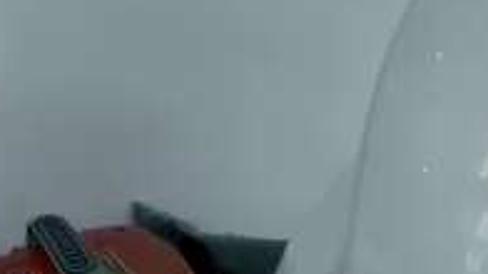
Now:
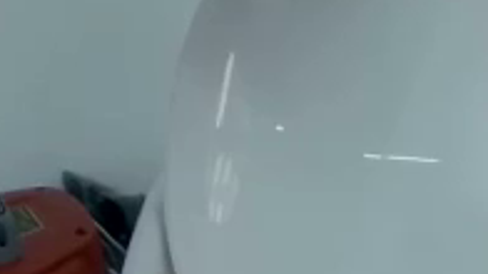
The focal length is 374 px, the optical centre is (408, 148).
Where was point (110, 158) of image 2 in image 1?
[186, 197]
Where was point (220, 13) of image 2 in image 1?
[407, 57]
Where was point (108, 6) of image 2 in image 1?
[192, 32]
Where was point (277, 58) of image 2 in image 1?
[459, 109]
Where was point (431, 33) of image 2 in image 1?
out of view
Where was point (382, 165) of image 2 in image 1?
out of view
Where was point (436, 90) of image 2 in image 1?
out of view
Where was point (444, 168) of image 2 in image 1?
out of view
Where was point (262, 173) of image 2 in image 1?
[440, 234]
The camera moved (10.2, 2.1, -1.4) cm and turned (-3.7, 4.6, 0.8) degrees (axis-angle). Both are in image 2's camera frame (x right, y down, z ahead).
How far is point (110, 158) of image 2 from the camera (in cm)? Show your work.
In image 1: (186, 197)
Lens distortion: too large to triangulate
Estimated depth ≈ 50.2 cm
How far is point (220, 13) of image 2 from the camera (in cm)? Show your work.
In image 1: (407, 57)
Lens distortion: too large to triangulate
Estimated depth ≈ 21.8 cm
